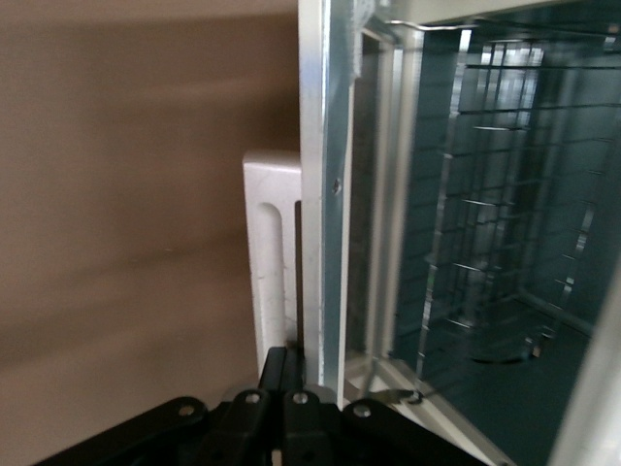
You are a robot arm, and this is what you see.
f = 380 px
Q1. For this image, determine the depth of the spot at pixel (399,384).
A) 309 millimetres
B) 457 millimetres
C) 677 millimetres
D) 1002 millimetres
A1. A

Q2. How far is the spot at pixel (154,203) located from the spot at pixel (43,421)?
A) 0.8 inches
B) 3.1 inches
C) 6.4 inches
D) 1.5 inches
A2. C

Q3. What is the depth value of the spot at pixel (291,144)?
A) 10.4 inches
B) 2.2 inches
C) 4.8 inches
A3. A

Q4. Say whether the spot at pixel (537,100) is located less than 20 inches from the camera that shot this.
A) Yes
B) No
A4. A

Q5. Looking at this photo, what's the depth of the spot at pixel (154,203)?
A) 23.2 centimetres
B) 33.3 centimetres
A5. A

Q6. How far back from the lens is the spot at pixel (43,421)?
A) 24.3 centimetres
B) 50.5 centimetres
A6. A

